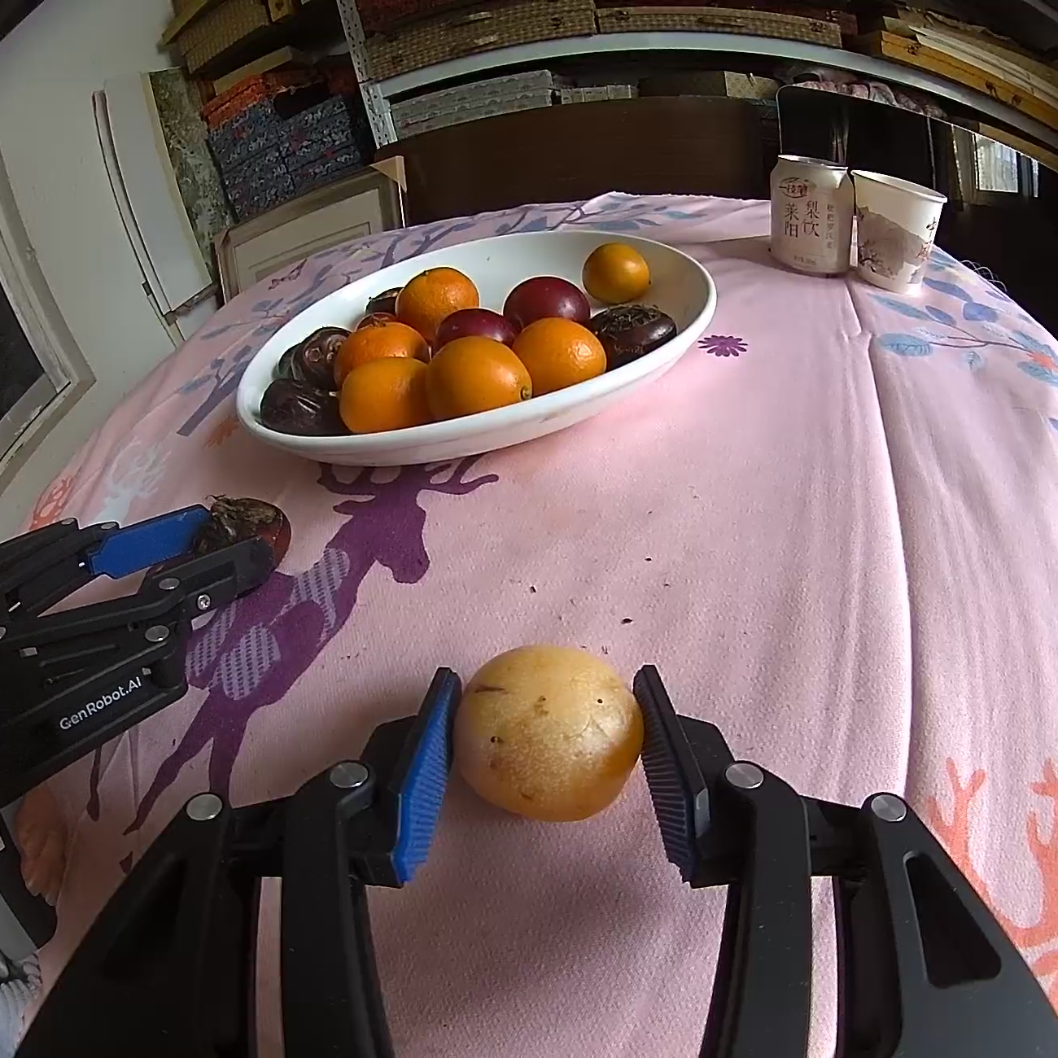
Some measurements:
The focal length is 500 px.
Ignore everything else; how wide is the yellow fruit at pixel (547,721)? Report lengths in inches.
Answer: 1.5 inches.
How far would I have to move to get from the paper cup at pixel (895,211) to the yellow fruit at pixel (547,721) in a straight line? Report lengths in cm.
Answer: 36.9 centimeters.
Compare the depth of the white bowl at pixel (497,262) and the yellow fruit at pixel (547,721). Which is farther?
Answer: The white bowl.
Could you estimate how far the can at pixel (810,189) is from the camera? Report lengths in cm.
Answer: 24.1 centimeters.
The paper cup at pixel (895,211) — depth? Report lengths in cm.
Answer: 21.3 centimeters.
